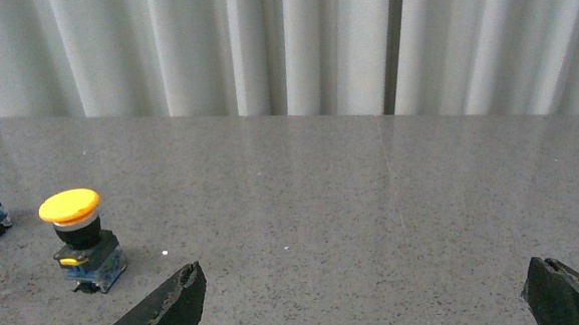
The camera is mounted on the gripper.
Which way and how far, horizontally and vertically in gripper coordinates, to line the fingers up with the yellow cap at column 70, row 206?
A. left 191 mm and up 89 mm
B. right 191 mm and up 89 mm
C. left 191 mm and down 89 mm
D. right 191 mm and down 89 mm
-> C
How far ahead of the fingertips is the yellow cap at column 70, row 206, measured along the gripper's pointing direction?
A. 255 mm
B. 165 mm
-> B
